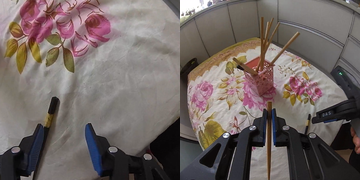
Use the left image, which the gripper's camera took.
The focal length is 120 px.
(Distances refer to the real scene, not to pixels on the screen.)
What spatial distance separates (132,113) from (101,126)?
0.040 m

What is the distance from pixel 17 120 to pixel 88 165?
4.93 inches

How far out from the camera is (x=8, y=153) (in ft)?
0.185

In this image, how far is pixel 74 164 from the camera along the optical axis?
0.146m

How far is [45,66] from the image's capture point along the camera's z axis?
14.0cm

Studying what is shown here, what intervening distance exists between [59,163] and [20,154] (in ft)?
0.358

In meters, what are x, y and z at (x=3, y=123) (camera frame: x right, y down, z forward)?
(-0.139, 0.054, 0.152)

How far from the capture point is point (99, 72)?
0.136 metres

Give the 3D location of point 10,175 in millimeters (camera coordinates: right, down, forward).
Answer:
(-39, 46, 40)

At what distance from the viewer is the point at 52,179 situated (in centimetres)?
15.2

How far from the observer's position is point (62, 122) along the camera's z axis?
0.144 meters

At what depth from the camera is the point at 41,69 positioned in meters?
0.141

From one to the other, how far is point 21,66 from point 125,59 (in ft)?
0.443

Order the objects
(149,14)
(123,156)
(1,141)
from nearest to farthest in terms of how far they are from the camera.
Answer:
(123,156) < (149,14) < (1,141)

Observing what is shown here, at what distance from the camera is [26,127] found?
14.9 cm

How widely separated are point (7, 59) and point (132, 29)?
0.177 m

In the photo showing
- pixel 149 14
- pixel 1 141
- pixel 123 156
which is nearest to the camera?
pixel 123 156

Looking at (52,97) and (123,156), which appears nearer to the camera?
(123,156)

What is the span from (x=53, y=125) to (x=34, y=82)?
6.2cm

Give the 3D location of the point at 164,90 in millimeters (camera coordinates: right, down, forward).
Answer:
(94, 0, 129)

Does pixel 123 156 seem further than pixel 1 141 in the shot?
No

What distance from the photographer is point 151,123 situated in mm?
133
